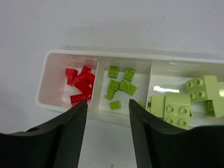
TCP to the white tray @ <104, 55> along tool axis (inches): 3.4
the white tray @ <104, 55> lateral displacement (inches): 0.2 to the left
